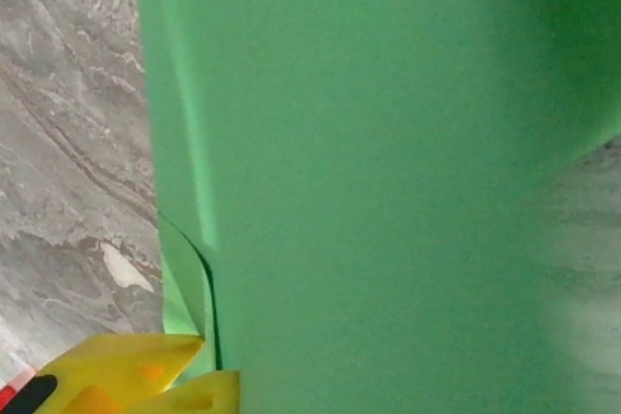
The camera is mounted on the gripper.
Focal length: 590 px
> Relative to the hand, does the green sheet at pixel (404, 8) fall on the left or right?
right
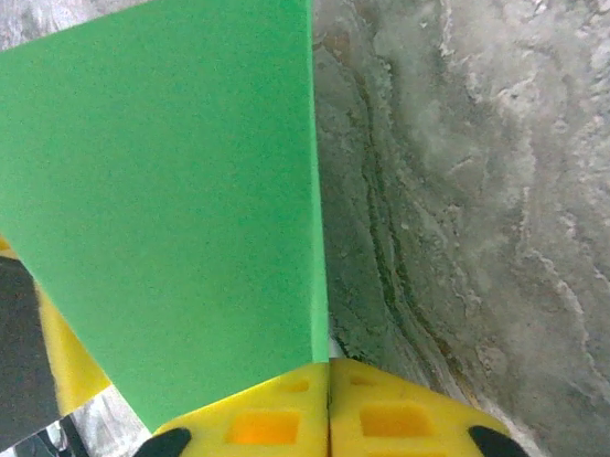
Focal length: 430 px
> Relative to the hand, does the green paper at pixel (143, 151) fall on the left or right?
left
